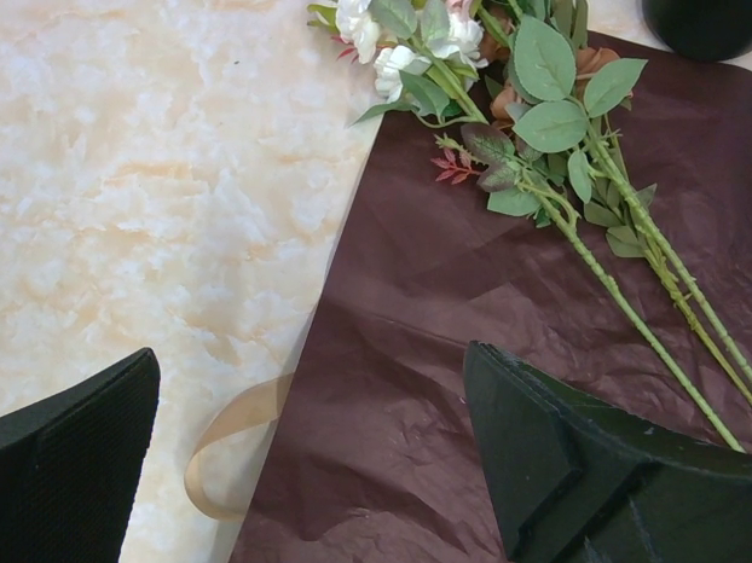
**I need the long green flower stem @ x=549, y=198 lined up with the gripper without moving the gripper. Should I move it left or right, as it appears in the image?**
left

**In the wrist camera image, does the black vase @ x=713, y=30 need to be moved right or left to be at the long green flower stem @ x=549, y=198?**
left

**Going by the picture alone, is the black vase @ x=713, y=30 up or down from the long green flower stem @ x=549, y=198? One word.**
up

